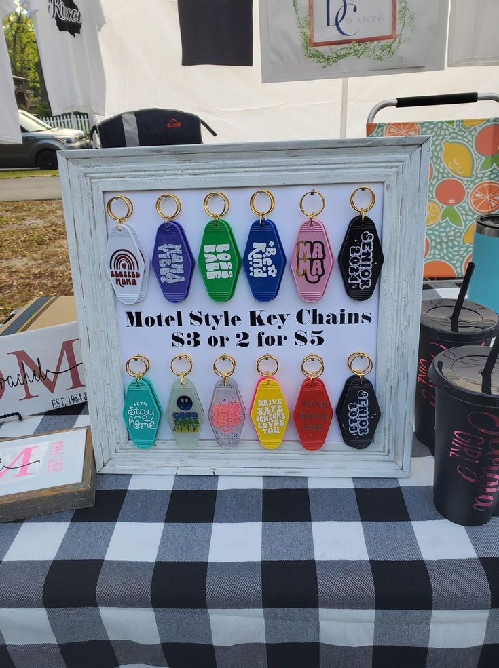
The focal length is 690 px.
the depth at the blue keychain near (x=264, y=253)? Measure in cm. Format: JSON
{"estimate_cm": 75.6}
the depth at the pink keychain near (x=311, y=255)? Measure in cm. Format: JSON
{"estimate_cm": 75.5}
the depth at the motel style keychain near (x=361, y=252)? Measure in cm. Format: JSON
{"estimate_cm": 75.5}
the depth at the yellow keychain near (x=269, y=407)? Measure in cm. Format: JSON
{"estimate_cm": 80.4}
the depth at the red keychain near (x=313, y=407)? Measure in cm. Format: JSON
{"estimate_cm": 80.2}
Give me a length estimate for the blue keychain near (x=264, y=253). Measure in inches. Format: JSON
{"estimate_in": 4.8}
